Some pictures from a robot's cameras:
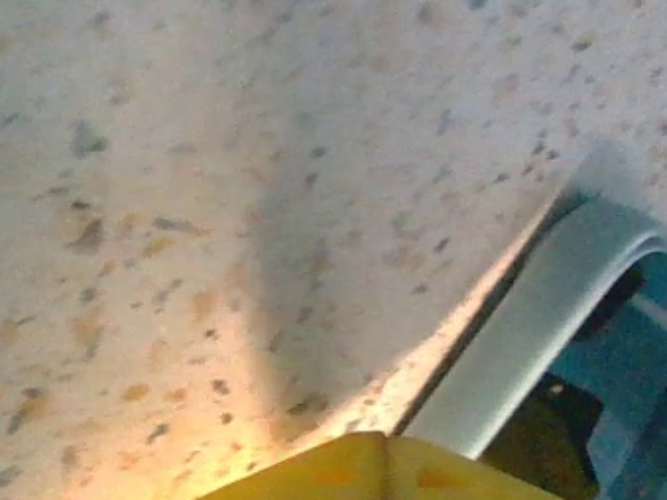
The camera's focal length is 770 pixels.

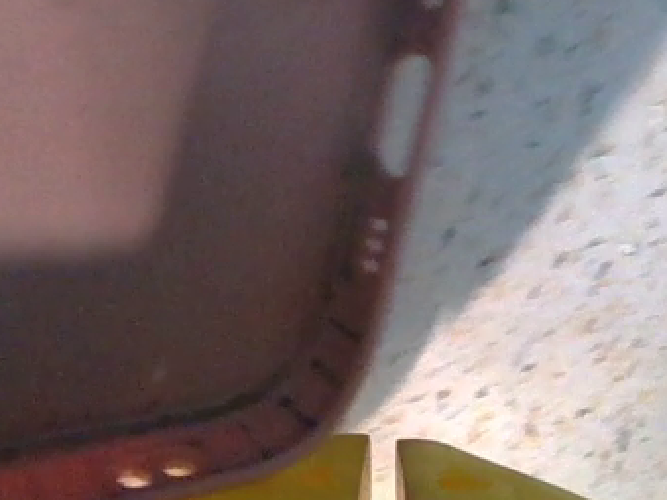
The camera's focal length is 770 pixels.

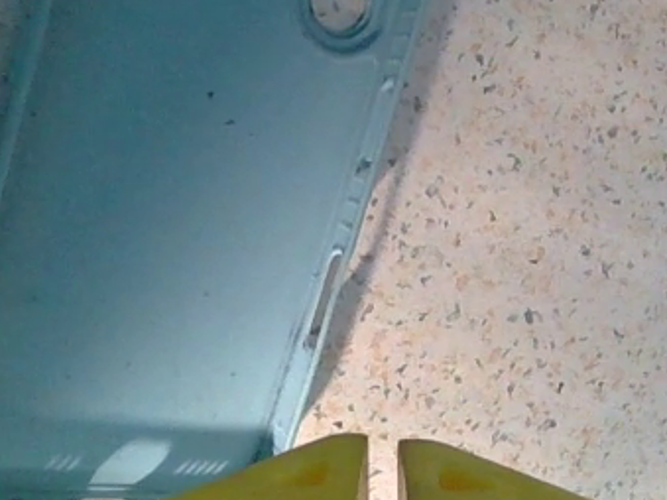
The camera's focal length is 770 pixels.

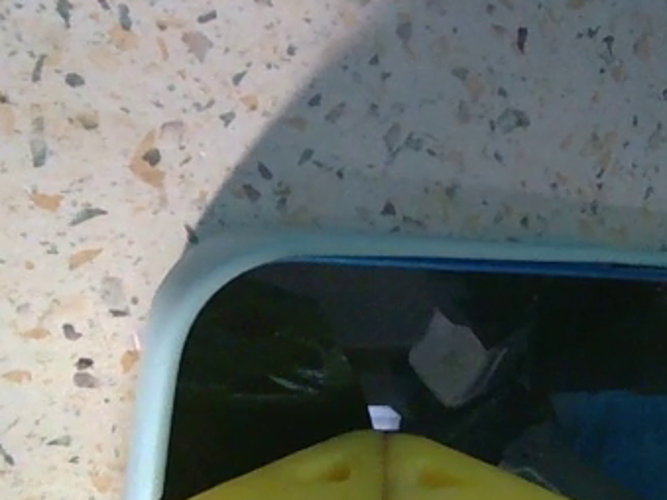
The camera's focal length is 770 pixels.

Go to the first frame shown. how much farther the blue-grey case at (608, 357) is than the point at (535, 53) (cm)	2.4
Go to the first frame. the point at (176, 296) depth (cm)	7.3
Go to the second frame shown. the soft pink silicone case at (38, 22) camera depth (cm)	5.8
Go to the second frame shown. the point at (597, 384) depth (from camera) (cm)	13.3
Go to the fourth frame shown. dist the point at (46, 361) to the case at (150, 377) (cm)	1.2
